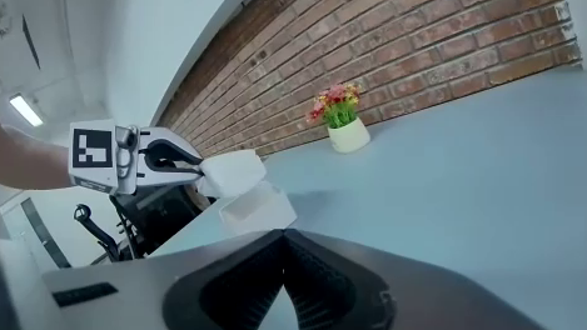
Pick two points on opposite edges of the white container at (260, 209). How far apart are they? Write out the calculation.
Real size ~ 11.5 cm
Opposite edges: (231, 231), (286, 196)
Size in the image = sqrt((286 - 231)**2 + (231 - 196)**2) = 65 px
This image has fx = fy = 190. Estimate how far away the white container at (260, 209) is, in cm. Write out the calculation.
Depth = focal length * real size / size in the image = 190 * 11.5 / 65 = 33.6 cm
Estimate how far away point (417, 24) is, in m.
0.429
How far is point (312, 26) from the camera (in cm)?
60.7
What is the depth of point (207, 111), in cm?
118.9
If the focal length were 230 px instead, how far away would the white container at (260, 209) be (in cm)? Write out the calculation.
Depth = focal length * real size / size in the image = 230 * 11.5 / 65 = 40.7 cm
